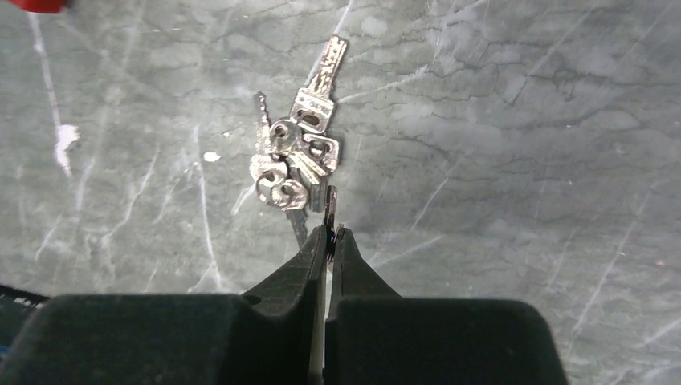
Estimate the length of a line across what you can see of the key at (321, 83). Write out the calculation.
Real size ≈ 4.1 cm
Edges: (305, 128), (339, 37)
Size in pixels = sqrt((339 - 305)^2 + (128 - 37)^2) = 97 px
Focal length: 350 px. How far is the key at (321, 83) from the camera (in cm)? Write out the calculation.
Distance = focal length * real size / size in pixels = 350 * 4.1 / 97 = 14.8 cm
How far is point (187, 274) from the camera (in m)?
0.212
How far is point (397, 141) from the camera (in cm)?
15.6
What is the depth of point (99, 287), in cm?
22.9
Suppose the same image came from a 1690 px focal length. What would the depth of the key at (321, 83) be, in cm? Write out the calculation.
Distance = focal length * real size / size in pixels = 1690 * 4.1 / 97 = 71.4 cm
